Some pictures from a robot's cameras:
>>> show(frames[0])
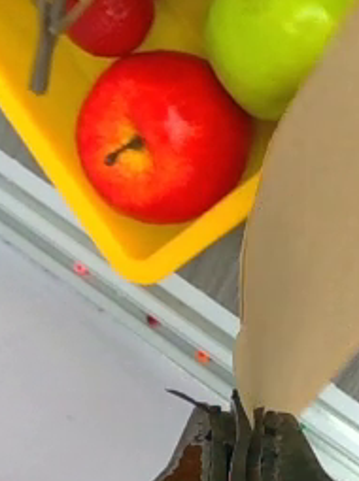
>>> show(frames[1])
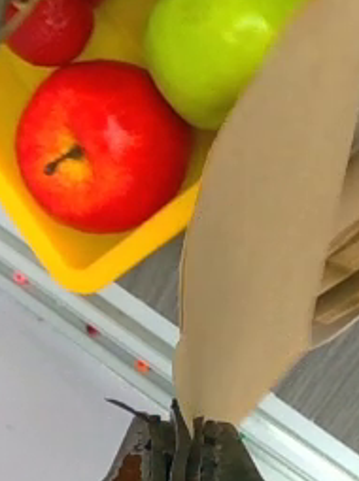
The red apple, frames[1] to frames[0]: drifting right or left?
Right
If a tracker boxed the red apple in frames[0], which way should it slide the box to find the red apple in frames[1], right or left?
Left
